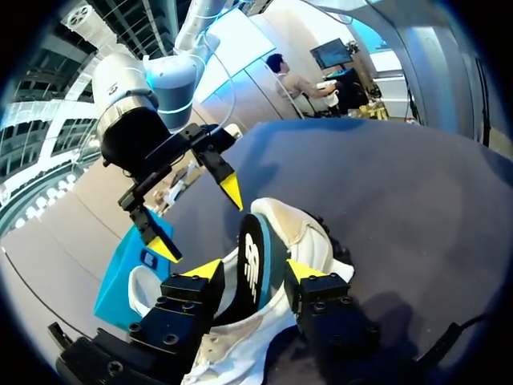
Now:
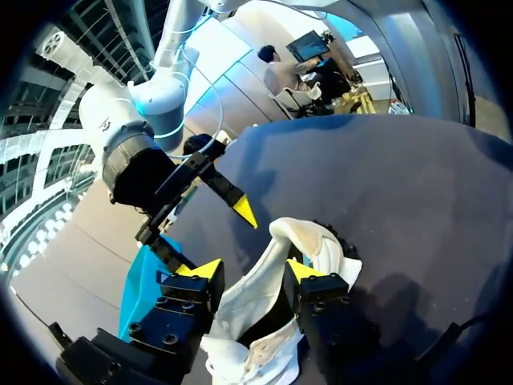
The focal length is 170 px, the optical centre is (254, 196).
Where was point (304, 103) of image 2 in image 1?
[320, 109]
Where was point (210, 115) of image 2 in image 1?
[224, 106]
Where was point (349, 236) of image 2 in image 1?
[343, 238]
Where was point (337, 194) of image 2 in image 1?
[337, 195]
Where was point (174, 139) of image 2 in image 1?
[180, 118]
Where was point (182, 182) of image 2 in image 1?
[173, 151]
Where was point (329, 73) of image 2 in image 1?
[349, 83]
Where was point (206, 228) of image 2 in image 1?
[200, 215]
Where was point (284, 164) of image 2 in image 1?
[288, 159]
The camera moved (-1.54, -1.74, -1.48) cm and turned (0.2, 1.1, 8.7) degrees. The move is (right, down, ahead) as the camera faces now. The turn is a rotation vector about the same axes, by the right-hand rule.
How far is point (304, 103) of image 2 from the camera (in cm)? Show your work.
In image 1: (320, 109)
Lens distortion: too large to triangulate
Depth ≈ 173.2 cm
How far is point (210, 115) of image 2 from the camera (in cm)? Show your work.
In image 1: (224, 106)
Lens distortion: too large to triangulate
Depth ≈ 177.2 cm
